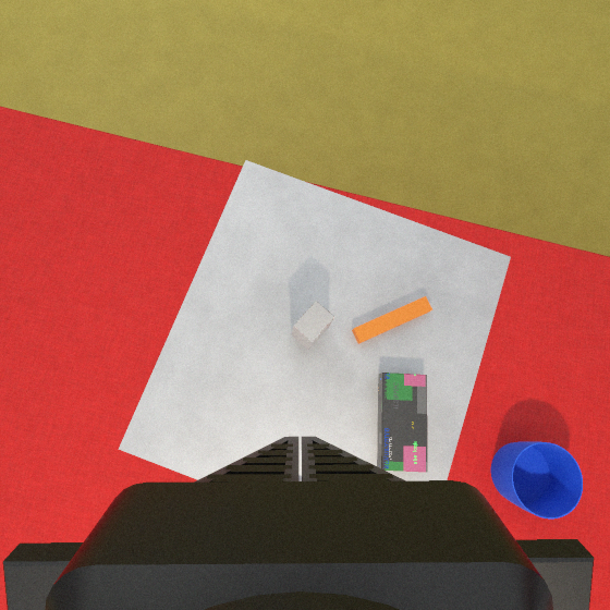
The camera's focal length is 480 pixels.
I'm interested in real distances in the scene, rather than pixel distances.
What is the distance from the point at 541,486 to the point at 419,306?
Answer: 22.3 cm
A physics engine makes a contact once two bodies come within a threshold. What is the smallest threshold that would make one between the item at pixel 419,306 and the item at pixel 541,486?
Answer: 15.8 cm
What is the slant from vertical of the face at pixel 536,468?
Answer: 90 degrees
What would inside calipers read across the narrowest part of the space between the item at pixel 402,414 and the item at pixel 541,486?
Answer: 7.1 cm
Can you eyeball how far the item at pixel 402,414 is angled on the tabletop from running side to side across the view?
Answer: 87 degrees
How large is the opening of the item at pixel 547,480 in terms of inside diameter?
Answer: 6.6 cm
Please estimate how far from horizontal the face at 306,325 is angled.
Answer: 0 degrees
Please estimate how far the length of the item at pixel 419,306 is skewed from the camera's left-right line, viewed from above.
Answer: 24 degrees
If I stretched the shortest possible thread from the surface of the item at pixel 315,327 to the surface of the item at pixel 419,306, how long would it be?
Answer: 2.5 cm
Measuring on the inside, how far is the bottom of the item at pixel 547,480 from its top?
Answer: 5.0 cm
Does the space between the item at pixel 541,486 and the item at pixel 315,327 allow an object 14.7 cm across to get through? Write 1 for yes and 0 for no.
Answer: 1
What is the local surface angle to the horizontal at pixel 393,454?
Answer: 0 degrees
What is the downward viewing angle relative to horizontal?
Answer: 77 degrees
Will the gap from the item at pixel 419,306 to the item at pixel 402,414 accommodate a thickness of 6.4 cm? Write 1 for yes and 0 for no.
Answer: 0
